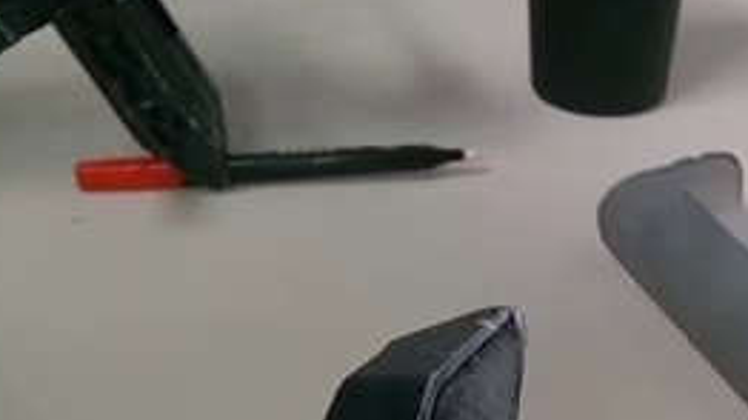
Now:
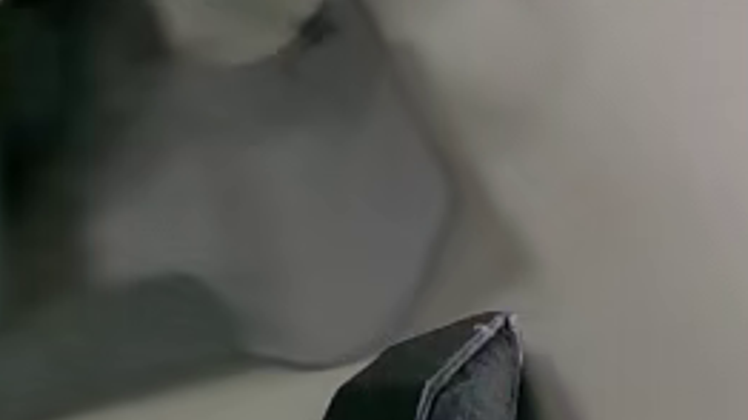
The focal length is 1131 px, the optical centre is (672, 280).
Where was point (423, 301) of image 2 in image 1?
out of view
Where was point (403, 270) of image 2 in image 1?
out of view
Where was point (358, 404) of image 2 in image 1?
on the gripper
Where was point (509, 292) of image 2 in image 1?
out of view
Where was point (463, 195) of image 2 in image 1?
hidden
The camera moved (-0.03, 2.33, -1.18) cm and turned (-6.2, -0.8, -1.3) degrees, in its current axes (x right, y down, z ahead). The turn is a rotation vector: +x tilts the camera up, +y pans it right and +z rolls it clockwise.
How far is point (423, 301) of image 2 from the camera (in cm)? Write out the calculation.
In image 1: out of view, so can't triangulate
Estimated depth ≈ 28.5 cm
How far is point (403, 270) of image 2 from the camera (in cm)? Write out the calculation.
In image 1: out of view, so can't triangulate
Estimated depth ≈ 29.5 cm
